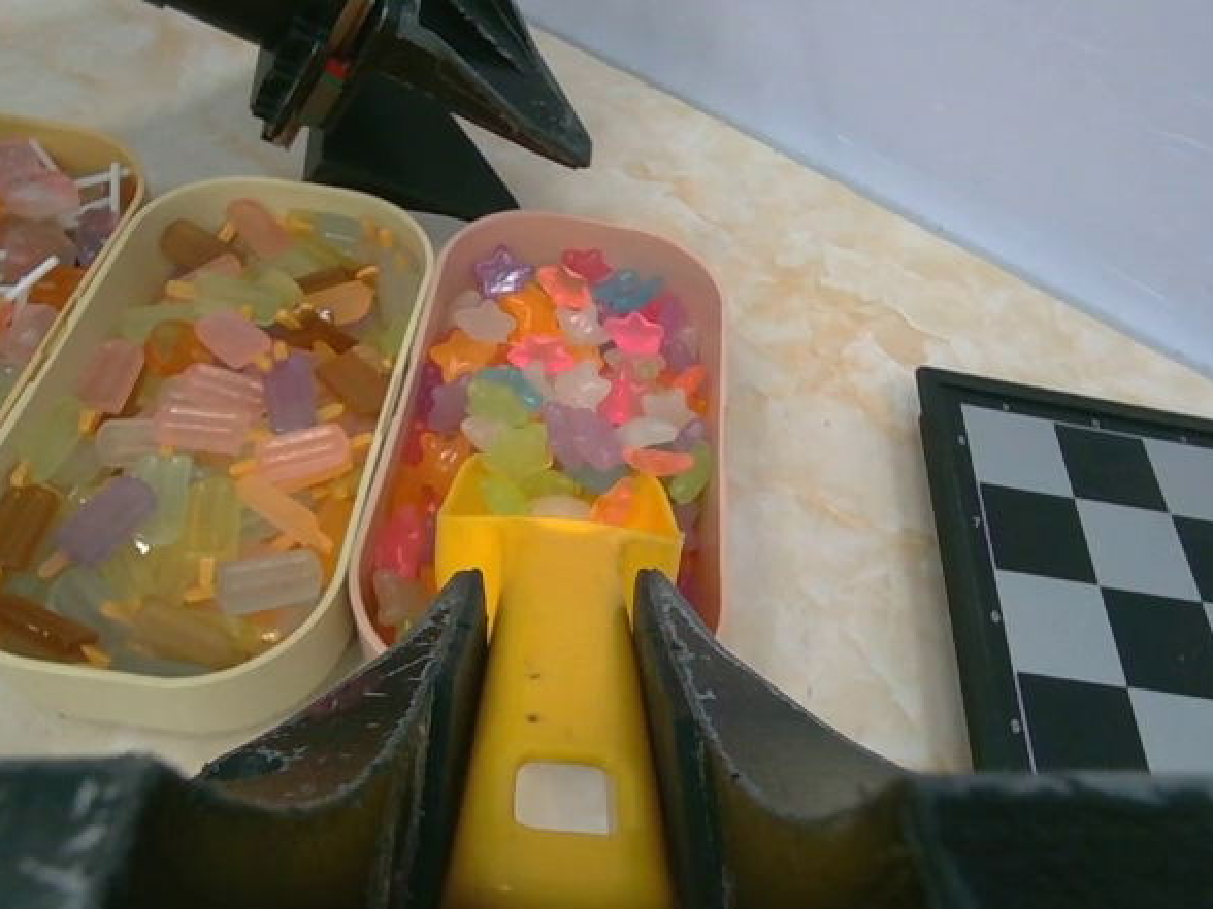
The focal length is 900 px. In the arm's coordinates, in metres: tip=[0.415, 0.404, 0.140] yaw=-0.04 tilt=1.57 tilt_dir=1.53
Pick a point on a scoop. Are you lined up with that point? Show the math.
Scoop: pixel (555, 883)
Spot straight below the gripper: (522, 792)
Offset right in the picture ≈ -0.005 m (measured in the arm's xy plane; from this camera angle, the point appears right of the landing spot)
Offset up in the picture ≈ -0.057 m
Picture right, in the arm's axes = (cos(yaw), sin(yaw)) = (cos(-0.04), sin(-0.04)) = (0.999, -0.040)
Picture up, in the arm's axes = (-sin(yaw), cos(yaw)) = (0.040, 0.999)
Move = offset right × picture right + offset up × picture up = -0.005 × (0.999, -0.040) + (-0.057) × (0.040, 0.999) = (-0.007, -0.057) m
New position = tip + move = (0.415, 0.404) + (-0.007, -0.057) = (0.408, 0.347) m
Distance to move = √((-0.007)² + (-0.057)²) = 0.057 m
Lined up (within 0.02 m)? 0.057 ≥ 0.02, so no
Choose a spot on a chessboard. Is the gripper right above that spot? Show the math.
Chessboard: pixel (1205, 586)
Spot straight below the gripper: (522, 792)
Offset right in the picture ≈ 0.225 m
Offset up in the picture ≈ 0.080 m
Picture right, in the arm's axes = (cos(yaw), sin(yaw)) = (cos(-0.04), sin(-0.04)) = (0.999, -0.040)
Picture up, in the arm's axes = (-sin(yaw), cos(yaw)) = (0.040, 0.999)
Move = offset right × picture right + offset up × picture up = 0.225 × (0.999, -0.040) + 0.080 × (0.040, 0.999) = (0.228, 0.071) m
New position = tip + move = (0.415, 0.404) + (0.228, 0.071) = (0.643, 0.475) m
Distance to move = √(0.228² + 0.071²) = 0.239 m
Lined up (within 0.02 m)? 0.239 ≥ 0.02, so no
